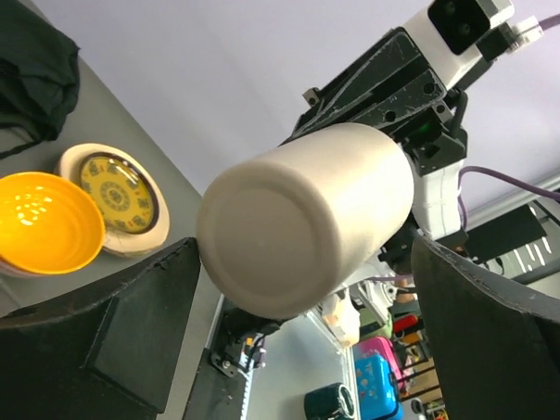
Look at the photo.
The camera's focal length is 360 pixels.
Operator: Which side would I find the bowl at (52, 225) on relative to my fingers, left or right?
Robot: Left.
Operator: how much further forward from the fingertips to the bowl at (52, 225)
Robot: Approx. 17.0 centimetres.
